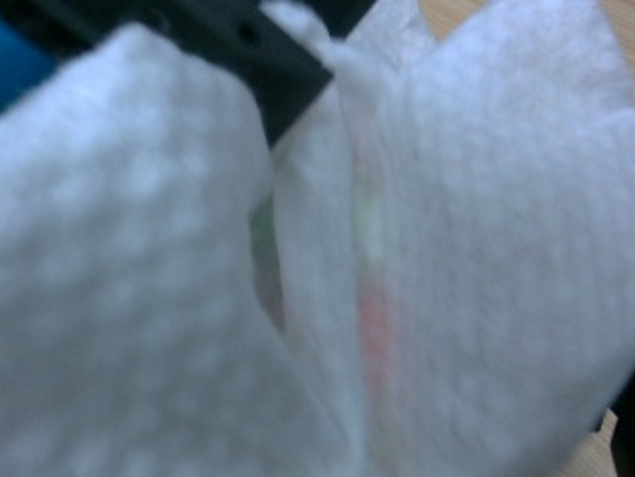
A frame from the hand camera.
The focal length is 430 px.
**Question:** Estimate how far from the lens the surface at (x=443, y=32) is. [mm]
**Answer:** The surface at (x=443, y=32) has a depth from the camera of 271 millimeters.

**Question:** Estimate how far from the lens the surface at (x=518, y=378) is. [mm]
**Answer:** The surface at (x=518, y=378) has a depth from the camera of 56 millimeters.

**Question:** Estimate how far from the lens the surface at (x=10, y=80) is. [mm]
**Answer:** The surface at (x=10, y=80) has a depth from the camera of 184 millimeters.

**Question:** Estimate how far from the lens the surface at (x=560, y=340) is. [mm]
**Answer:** The surface at (x=560, y=340) has a depth from the camera of 56 millimeters.

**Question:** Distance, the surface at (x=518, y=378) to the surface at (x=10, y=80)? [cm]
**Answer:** The straight-line distance between the surface at (x=518, y=378) and the surface at (x=10, y=80) is 22.1 centimeters.

